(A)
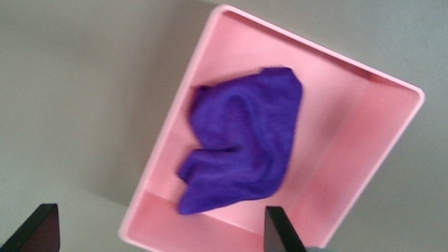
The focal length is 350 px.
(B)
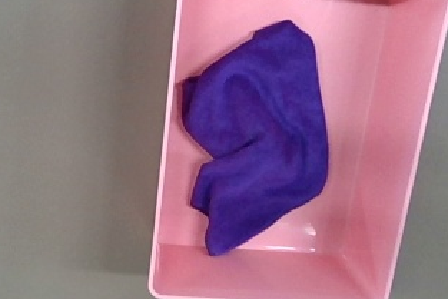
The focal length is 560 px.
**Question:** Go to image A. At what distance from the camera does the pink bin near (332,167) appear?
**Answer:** 473mm

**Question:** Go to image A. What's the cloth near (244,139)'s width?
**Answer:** 137mm

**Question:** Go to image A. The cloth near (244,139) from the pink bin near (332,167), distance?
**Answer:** 129mm

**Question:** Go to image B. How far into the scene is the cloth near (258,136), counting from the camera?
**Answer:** 565mm

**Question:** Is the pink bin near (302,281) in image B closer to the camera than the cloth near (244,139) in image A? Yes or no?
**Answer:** No

